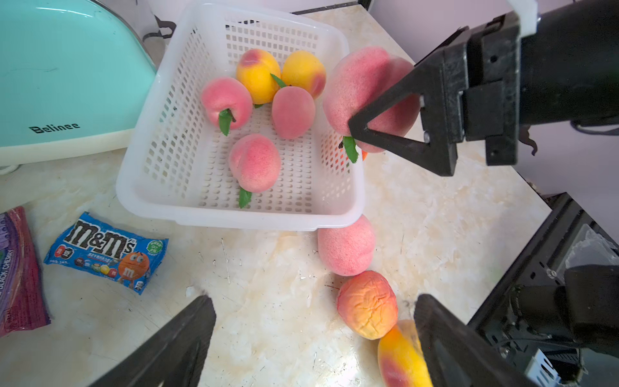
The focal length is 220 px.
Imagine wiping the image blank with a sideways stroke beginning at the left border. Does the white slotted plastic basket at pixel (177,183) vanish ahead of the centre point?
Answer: yes
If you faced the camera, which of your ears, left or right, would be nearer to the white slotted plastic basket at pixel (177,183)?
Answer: right
